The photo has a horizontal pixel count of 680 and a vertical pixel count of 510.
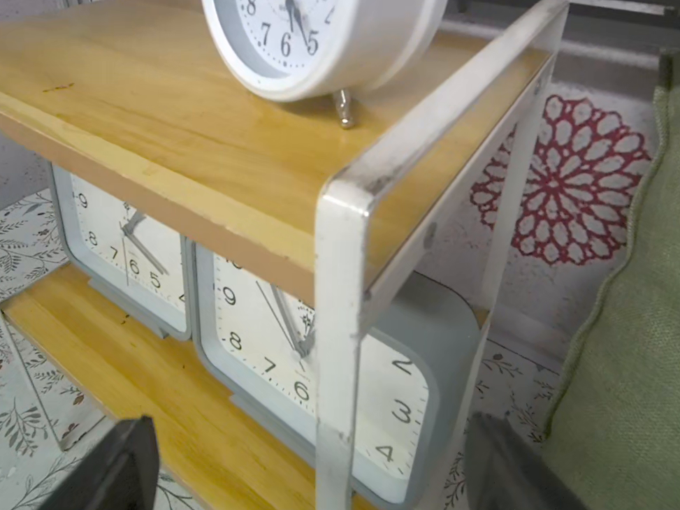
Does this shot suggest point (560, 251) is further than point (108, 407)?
Yes

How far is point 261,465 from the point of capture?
266 mm

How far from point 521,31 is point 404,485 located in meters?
0.19

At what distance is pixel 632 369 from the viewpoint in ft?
1.21

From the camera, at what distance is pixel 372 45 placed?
0.14 m

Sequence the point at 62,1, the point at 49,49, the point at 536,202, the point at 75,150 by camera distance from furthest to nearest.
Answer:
the point at 62,1 > the point at 536,202 > the point at 49,49 > the point at 75,150

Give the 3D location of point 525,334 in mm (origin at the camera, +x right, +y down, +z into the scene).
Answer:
(211, 80, 573)

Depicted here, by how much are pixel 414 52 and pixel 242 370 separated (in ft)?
0.67

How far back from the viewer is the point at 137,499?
0.314ft

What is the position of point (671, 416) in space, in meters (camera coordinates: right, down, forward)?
(0.219, 0.096, 0.346)

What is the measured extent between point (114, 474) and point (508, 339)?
53.9cm

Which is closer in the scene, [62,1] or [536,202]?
[536,202]

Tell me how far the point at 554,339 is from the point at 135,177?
1.739ft

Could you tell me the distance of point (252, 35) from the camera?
169 millimetres

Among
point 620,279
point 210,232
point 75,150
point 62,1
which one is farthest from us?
point 62,1

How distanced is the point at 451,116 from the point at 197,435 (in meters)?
0.23

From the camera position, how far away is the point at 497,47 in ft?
0.53

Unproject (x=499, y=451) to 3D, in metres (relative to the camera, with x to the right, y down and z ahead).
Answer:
(0.029, 0.032, 0.094)

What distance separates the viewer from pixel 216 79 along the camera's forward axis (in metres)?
0.20

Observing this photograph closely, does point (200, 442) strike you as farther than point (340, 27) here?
Yes

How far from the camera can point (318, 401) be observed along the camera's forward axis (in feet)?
0.43

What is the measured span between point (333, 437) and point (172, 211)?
0.244 feet

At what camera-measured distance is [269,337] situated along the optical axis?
26.4cm
